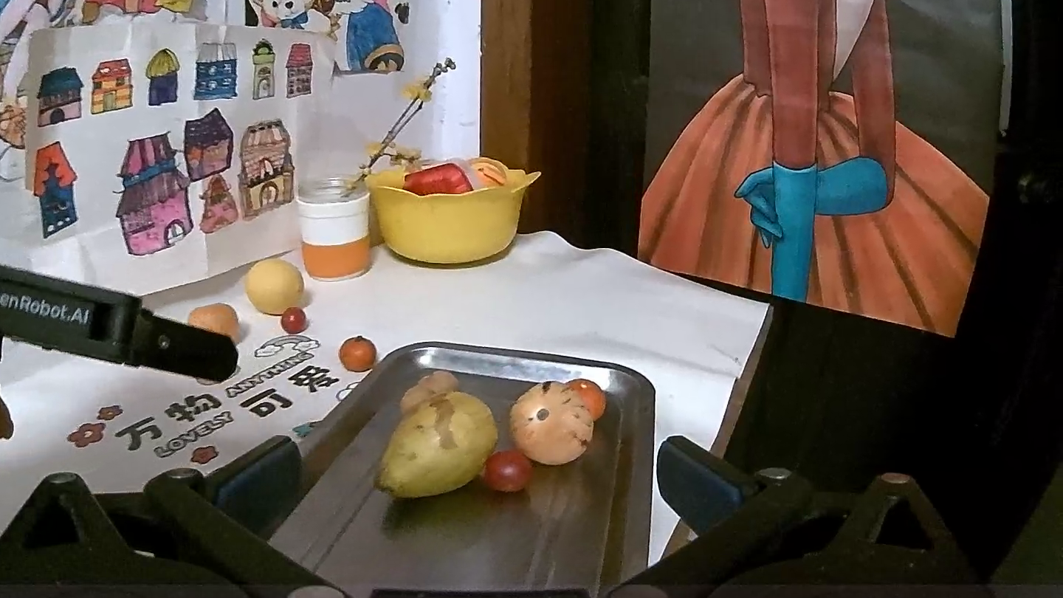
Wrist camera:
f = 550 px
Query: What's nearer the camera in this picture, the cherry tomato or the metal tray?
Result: It looks like the cherry tomato is nearer.
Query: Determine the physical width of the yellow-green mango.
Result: About 5.2 centimetres across.
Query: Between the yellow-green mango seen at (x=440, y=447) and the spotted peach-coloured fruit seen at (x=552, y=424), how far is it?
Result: Roughly 6.8 centimetres.
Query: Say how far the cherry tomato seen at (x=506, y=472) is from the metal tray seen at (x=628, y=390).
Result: Estimated: 13.9 centimetres.
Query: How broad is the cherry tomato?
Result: 2.6 centimetres, roughly.
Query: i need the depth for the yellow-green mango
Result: Depth: 28.2 centimetres.
